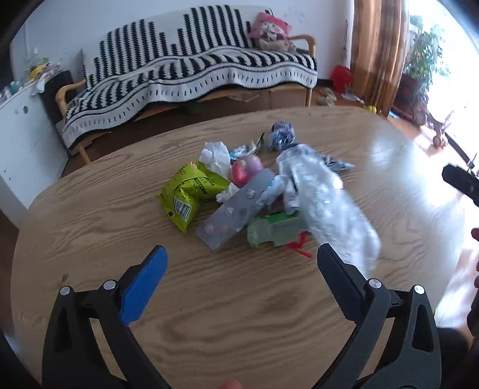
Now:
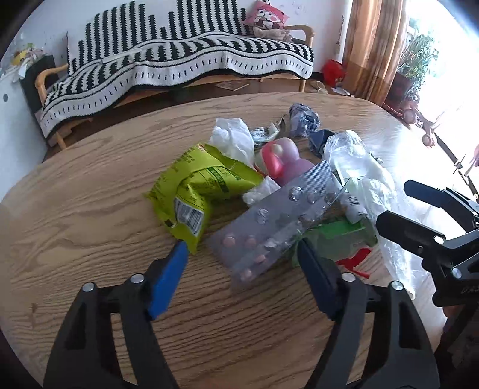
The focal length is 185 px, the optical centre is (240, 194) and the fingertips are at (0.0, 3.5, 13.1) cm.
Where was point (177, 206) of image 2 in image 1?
[174, 202]
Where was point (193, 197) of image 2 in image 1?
[183, 196]
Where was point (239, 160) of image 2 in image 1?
[216, 172]
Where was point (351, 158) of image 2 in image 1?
[304, 165]
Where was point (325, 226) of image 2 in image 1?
[270, 216]
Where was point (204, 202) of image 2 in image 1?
[192, 200]
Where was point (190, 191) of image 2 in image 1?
[181, 193]
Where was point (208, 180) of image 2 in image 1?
[193, 186]
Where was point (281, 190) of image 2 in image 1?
[239, 192]
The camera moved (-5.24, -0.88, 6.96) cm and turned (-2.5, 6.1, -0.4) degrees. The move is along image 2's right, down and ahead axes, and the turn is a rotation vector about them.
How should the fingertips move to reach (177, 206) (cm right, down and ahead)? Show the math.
Same point in image 1: (174, 202)
Lens distortion: too large to triangulate
Depth by eye ≈ 12.8 cm
Right of the camera ≈ -4.6 cm
Down from the camera ≈ 0.9 cm
From the fingertips = (right, down, depth) - fingertips = (-4.6, 0.9, 12.8) - (0.0, 3.5, 13.1) = (-4.6, -2.6, -0.3) cm
Between the fingers? no
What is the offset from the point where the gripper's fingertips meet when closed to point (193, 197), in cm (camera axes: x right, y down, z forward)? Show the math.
Same point in image 1: (183, 196)
Lens distortion: too large to triangulate
Depth by eye ≈ 12.6 cm
Right of the camera = (x - centre x) * depth / focal length = (193 - 240) * 12.6 / 185 = -3.2 cm
Down from the camera = (y - centre y) * depth / focal length = (197 - 194) * 12.6 / 185 = 0.2 cm
From the fingertips = (right, down, depth) - fingertips = (-3.2, 0.2, 12.6) - (0.0, 3.5, 13.1) = (-3.2, -3.3, -0.5) cm
Between the fingers? no
